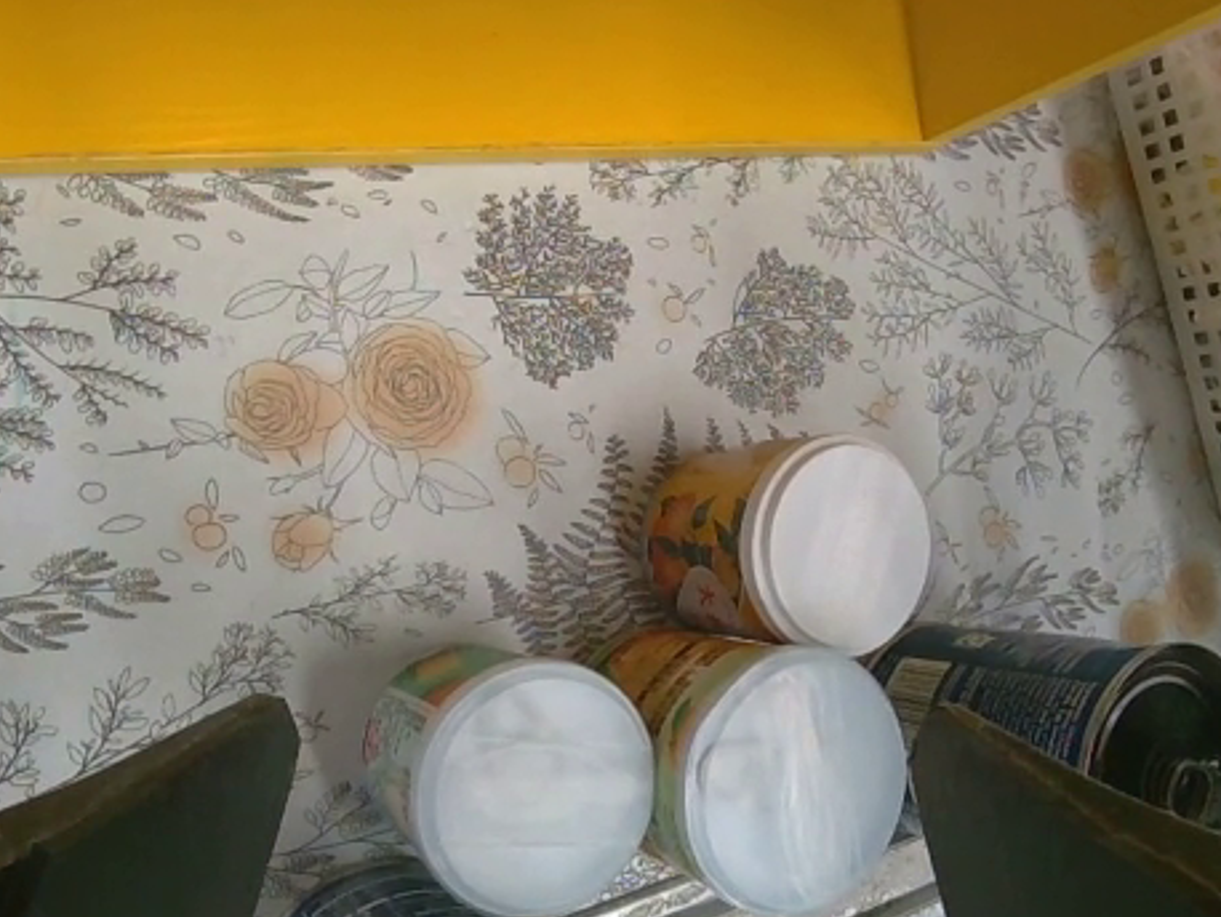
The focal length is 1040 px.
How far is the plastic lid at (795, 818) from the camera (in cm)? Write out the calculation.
Physical span: about 7.3 cm
Endpoints: (795, 649), (795, 913)
Apparent span = 913 - 649 = 264 px
Depth = focal length * physical span / apparent span = 1040 * 7.3 / 264 = 28.8 cm
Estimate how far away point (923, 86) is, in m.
0.38
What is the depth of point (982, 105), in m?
0.36
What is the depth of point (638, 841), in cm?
28.2
